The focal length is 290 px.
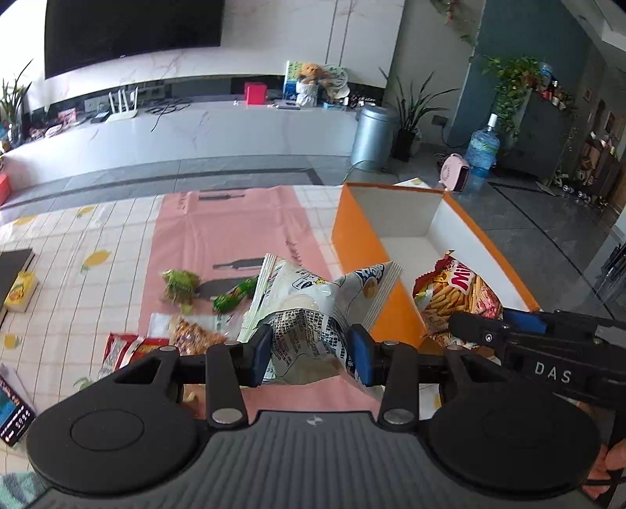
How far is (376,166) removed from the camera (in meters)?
1.805

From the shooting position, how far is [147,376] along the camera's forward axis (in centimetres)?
7.9

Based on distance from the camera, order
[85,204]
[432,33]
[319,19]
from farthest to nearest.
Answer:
[432,33]
[319,19]
[85,204]

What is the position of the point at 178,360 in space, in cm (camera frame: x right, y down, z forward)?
(-4.6, 3.3, 8.8)

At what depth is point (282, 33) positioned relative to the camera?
142.1cm

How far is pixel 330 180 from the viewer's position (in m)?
1.628

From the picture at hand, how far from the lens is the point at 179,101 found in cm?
156.6

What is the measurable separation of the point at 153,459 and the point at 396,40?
7.663 ft

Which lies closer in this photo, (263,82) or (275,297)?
(275,297)

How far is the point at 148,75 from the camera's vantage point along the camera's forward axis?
1.343m

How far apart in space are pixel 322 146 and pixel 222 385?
192.8 centimetres

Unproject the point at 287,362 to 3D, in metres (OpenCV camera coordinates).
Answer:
(-0.014, 0.051, 0.142)

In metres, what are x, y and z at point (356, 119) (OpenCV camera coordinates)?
(0.272, -0.921, 1.711)

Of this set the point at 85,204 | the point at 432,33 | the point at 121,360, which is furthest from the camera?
the point at 432,33

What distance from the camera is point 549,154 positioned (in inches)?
92.36

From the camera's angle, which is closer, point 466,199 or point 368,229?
point 368,229

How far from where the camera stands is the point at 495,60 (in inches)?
64.59

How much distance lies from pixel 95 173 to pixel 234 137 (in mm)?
941

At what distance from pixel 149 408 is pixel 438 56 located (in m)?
2.568

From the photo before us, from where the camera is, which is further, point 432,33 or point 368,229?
point 432,33

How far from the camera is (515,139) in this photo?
6.748 feet

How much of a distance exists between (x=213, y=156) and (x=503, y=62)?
253.2cm

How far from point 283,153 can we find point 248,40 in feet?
2.661
